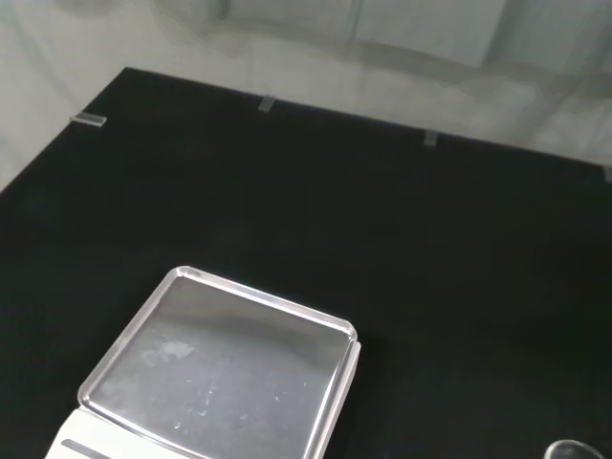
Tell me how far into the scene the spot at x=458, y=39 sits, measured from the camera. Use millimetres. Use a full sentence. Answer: The spot at x=458, y=39 lies at roughly 1017mm from the camera.
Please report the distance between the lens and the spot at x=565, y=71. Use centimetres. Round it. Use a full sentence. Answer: The depth of the spot at x=565, y=71 is 101cm.
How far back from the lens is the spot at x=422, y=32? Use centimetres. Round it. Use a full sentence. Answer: The distance between the lens and the spot at x=422, y=32 is 102cm.
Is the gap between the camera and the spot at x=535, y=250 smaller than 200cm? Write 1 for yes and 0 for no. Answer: 1
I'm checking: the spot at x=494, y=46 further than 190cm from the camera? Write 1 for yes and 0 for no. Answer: 0
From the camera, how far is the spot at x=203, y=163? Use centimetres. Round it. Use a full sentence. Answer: The z-distance from the camera to the spot at x=203, y=163 is 79cm.
